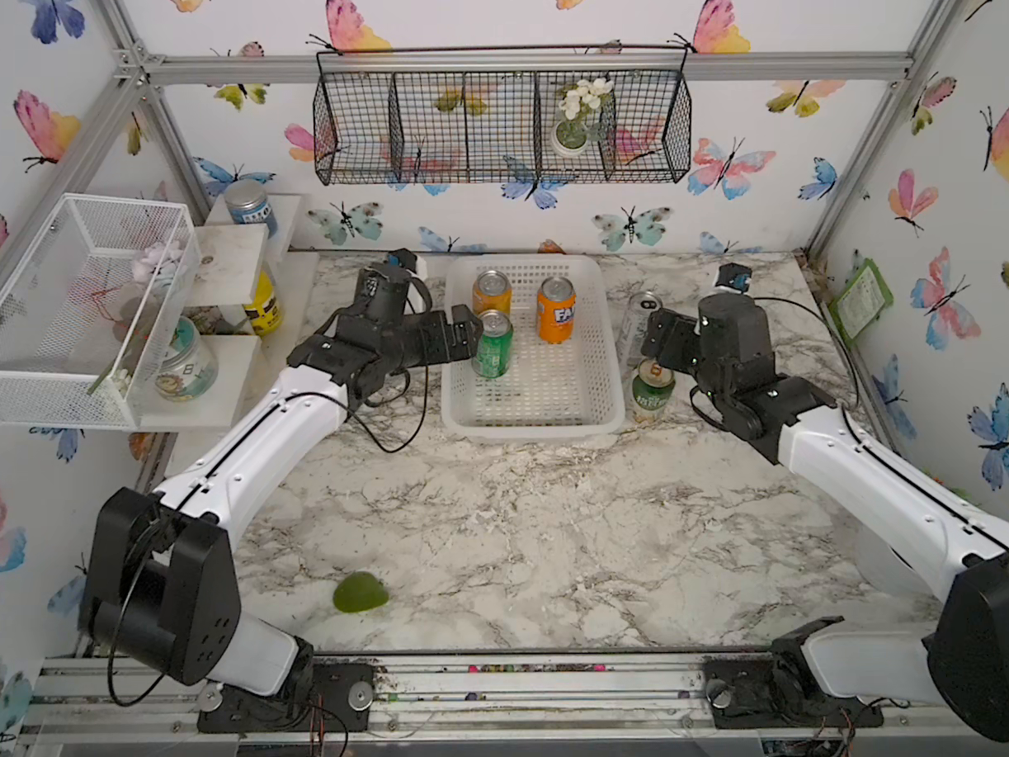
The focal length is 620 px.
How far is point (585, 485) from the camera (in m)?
0.928
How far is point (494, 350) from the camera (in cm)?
98.3
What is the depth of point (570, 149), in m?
0.968
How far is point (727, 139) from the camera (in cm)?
108.1
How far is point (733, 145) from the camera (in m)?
1.083
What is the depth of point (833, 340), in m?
1.100
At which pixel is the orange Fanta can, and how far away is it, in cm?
(556, 295), 101.6 cm
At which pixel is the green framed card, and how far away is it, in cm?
(867, 294), 110.3 cm
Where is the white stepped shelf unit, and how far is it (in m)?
(278, 253), 1.021 m
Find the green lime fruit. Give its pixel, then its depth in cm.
(365, 588), 82.1 cm
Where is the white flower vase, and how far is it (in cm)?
(583, 106), 90.9 cm
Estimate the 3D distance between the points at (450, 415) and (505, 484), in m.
0.146
